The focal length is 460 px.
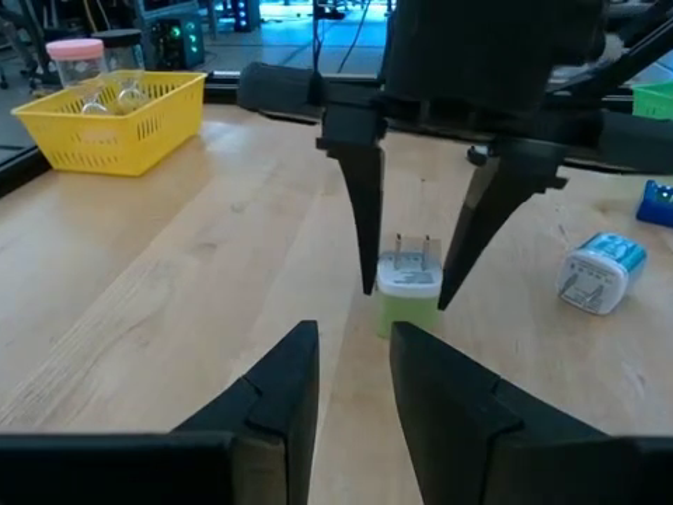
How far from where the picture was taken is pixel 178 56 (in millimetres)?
4001

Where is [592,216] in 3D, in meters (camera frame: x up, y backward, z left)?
(0.025, -0.326, -0.178)

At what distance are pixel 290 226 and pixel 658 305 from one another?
0.22 m

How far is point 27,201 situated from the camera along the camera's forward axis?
34.7 cm

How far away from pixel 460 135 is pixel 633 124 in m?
0.06

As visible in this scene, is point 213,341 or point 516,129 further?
point 213,341

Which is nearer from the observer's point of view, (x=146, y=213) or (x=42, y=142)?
(x=146, y=213)

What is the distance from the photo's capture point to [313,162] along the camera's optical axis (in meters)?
0.41

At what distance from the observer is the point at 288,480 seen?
0.201ft

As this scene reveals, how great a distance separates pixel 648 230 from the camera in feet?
1.01

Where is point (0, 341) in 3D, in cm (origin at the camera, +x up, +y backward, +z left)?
(-4.5, -21.8, 17.0)

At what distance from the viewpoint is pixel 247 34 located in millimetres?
4870

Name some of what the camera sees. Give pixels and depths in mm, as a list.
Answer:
- small green plug adapter (408, 289): 206 mm

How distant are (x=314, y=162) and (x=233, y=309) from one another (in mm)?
205

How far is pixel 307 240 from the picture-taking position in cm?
29.9

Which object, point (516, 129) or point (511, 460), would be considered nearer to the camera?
point (511, 460)

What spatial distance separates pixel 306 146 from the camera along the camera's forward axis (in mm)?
440

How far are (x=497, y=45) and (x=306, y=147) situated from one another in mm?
320
